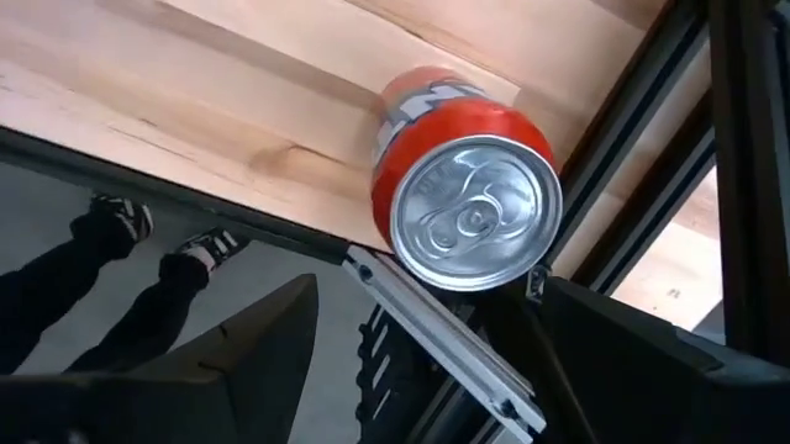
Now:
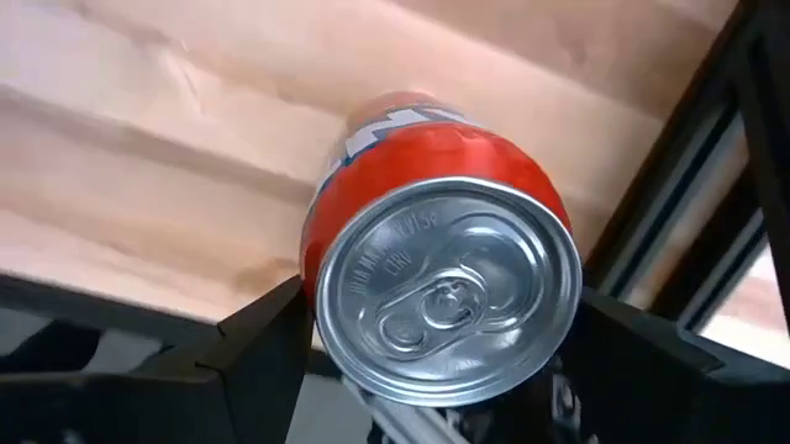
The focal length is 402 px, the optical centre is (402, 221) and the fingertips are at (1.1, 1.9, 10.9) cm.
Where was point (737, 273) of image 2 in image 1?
[690, 185]
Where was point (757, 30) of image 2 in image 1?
out of view
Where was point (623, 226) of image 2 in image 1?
[599, 128]
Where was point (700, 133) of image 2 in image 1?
[669, 46]
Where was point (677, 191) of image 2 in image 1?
[646, 96]
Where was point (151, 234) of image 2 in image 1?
[176, 110]
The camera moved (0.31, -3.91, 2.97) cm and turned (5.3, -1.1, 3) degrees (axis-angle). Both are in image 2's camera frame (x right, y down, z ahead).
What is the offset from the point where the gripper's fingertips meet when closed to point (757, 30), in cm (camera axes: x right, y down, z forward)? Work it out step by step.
In image 1: out of view, so can't triangulate
Depth by eye: about 16.4 cm
Right of the camera: about 14.6 cm
Down from the camera: about -7.9 cm
From the fingertips = (right, down, depth) - fingertips = (14.6, -7.9, 16.4) - (1.1, 1.9, 10.9) = (13.5, -9.8, 5.5) cm
Is that point where the fingertips would close? no
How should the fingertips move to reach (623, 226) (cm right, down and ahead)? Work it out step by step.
In image 1: (599, 128)
Lens distortion: small
Without the rotation = (599, 128) rotated by (-5.3, 1.1, -3) degrees = (601, 156)
Disparity in y = 156 - 226 = -70 px
Pixels from centre = 156 - 221 = -65 px
Depth = (focal length * move down - pixels from centre * move ahead) / disparity = (402 * (-3.91) - (-65) * 2.97) / (-70) = (-1571.82 - (-193.05)) / (-70) = -1378.77 / (-70) = 19.7 cm
Right of the camera: about 11.0 cm
Down from the camera: about 0.2 cm
From the fingertips = (right, down, depth) - fingertips = (11.0, 0.2, 19.7) - (1.1, 1.9, 10.9) = (9.9, -1.7, 8.8) cm
Is that point where the fingertips would close? no
